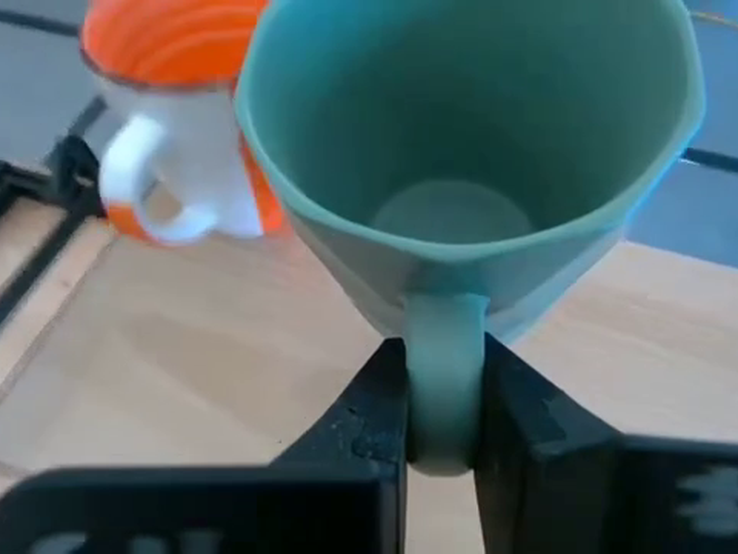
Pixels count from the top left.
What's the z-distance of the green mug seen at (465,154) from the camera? 16.4 cm
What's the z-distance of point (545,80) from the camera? 13.0 cm
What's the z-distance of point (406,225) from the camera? 16.5 cm
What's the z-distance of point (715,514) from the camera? 3.5 cm
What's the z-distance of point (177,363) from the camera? 37.9 cm
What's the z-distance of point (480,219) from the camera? 16.6 cm
